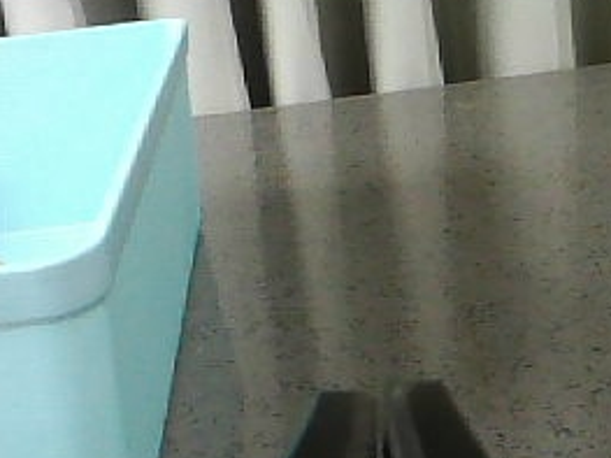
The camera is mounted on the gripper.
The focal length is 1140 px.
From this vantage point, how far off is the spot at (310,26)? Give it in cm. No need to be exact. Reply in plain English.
The estimated depth of the spot at (310,26) from the camera is 78 centimetres.
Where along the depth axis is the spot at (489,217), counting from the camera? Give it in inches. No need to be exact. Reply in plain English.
The spot at (489,217) is at a depth of 21 inches.
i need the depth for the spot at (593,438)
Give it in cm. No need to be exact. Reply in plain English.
Relative to the camera, the spot at (593,438) sits at a depth of 36 centimetres.
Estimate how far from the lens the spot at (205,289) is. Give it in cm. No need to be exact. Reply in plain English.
The spot at (205,289) is at a depth of 51 centimetres.
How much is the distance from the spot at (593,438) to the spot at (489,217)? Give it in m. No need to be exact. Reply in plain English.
The vector from the spot at (593,438) to the spot at (489,217) has a length of 0.20 metres.
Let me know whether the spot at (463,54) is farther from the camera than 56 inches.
No
